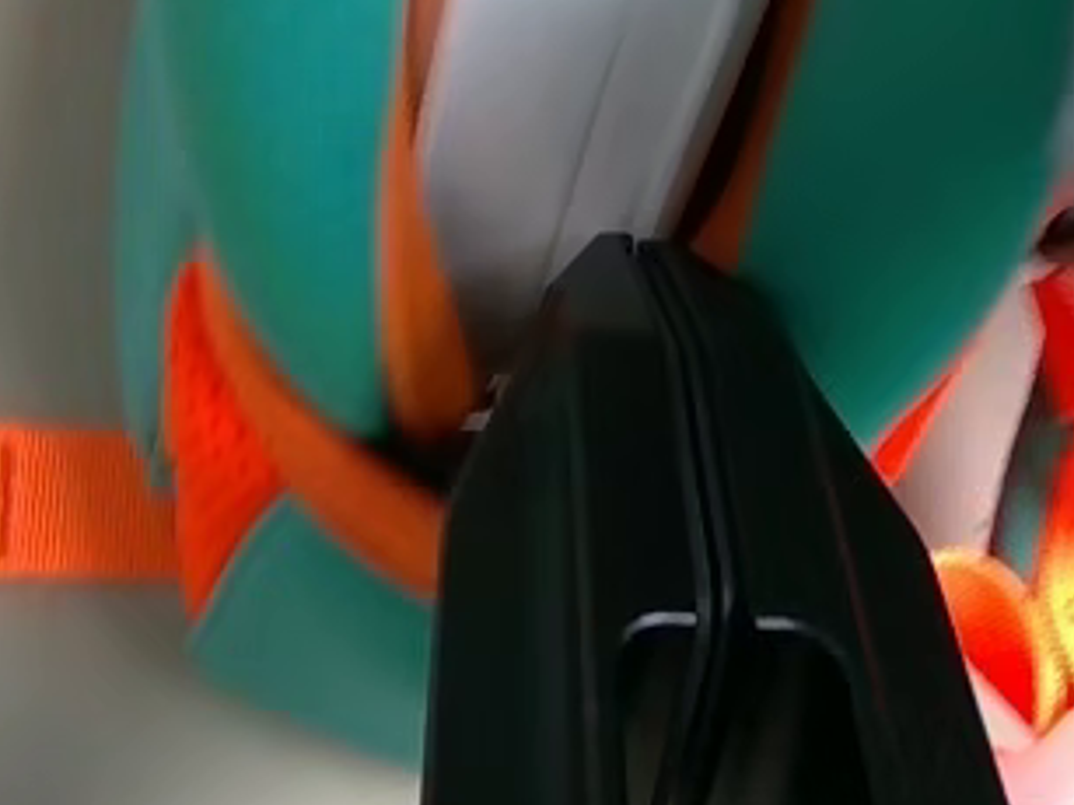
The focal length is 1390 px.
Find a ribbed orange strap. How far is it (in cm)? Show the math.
Location: (5, 502)
Edges: (34, 428), (34, 579)
Size in the image = 579 − 428 = 151 px
True size ≈ 2.5 cm
Depth = focal length × true size / size in the image = 1390 × 2.5 / 151 = 23.0 cm
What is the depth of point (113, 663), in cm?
21.9
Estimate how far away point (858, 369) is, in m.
0.123
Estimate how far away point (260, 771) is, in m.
0.215
